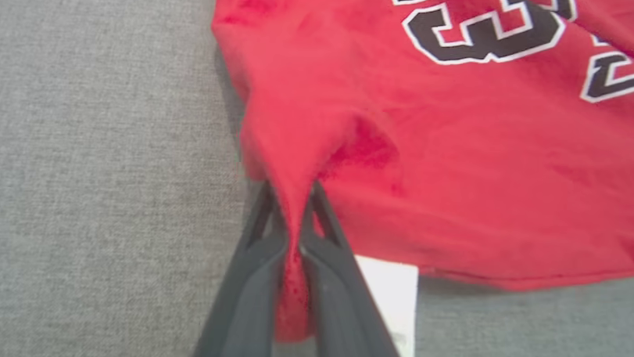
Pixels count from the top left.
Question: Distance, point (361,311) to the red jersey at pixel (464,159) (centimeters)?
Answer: roughly 12.3 centimeters

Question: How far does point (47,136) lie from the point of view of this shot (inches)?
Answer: About 5.9 inches from the camera.

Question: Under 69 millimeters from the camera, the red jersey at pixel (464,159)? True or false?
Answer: False

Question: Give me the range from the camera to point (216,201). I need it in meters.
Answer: About 0.152 meters.

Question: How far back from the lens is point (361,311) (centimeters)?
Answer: Estimated at 6.7 centimeters.

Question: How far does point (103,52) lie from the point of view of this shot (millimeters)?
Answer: That's 172 millimeters.

